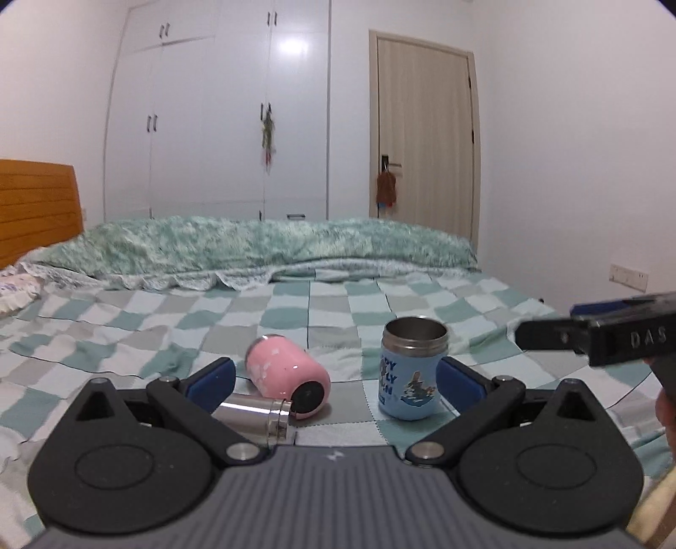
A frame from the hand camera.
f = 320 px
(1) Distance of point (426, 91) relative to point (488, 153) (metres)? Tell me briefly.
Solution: Approximately 0.68 metres.
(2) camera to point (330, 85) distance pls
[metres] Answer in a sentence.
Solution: Point (330, 85) sits about 1.94 metres away.
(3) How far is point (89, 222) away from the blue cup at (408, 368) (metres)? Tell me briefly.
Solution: Somewhere around 2.35 metres.
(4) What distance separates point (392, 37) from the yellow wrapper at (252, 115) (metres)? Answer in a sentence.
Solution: I can't spot any yellow wrapper.
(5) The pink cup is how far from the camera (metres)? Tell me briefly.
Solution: 0.36 metres, roughly.
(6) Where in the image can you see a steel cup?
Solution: (259, 417)
